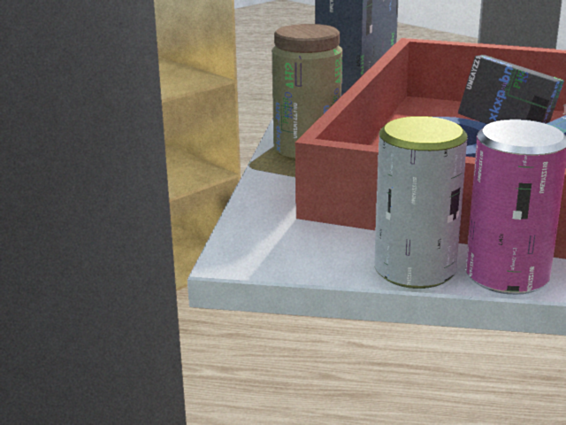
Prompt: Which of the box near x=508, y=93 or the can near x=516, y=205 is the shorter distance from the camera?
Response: the can

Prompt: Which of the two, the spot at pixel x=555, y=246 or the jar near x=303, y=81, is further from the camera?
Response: the jar near x=303, y=81

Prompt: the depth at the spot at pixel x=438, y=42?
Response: 106.9 centimeters

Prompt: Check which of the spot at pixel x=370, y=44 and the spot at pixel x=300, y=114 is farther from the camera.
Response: the spot at pixel x=370, y=44

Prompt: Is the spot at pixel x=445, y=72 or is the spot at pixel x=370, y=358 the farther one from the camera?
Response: the spot at pixel x=370, y=358

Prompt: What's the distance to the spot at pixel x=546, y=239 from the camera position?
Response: 64.3 centimeters

